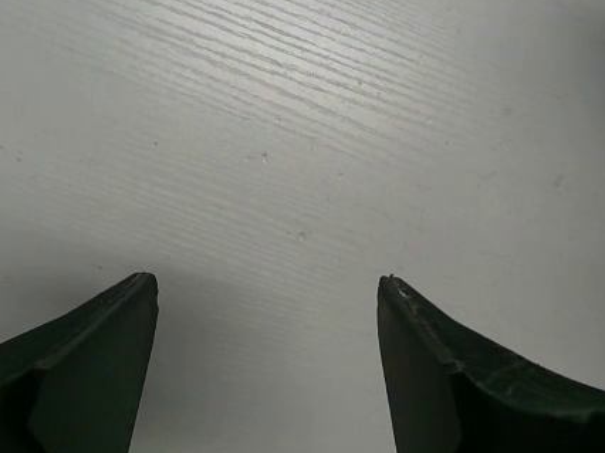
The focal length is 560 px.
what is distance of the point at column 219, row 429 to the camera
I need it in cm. 27.9 cm
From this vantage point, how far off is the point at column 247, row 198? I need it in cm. 26.4 cm
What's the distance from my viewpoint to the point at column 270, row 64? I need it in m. 0.257 m
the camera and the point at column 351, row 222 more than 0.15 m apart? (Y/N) Y
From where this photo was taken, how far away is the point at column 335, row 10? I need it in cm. 26.0 cm
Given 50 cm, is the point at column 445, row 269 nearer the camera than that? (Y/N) Y
